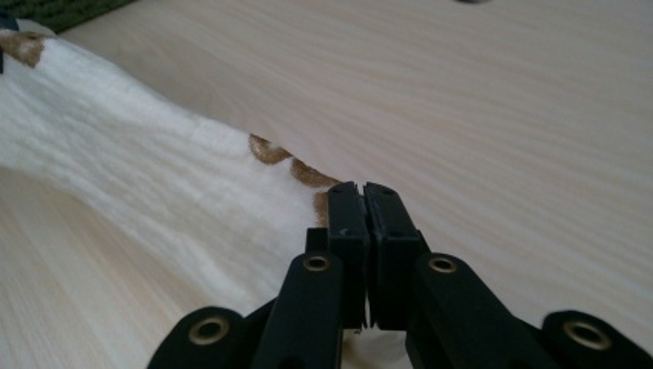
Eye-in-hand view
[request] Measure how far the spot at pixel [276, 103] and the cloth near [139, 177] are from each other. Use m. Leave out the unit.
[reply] 0.129
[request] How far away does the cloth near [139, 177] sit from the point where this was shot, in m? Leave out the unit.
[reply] 0.142
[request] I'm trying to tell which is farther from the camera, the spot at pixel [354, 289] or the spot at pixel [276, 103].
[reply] spot at pixel [276, 103]
